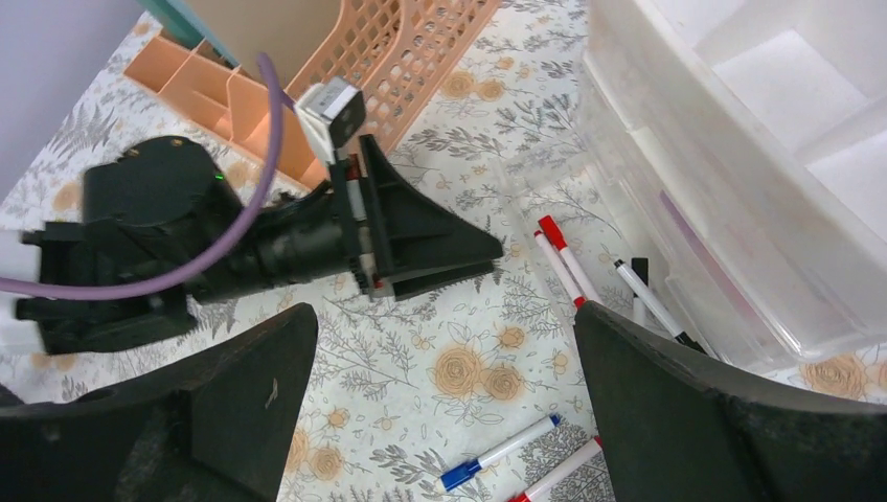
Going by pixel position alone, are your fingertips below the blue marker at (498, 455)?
No.
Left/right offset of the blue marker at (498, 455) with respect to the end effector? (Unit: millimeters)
Approximately 41 millimeters right.
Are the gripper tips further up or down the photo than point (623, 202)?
In the photo, the gripper tips appear further down.
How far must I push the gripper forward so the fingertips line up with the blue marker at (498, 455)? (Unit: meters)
Close to 0.027 meters.
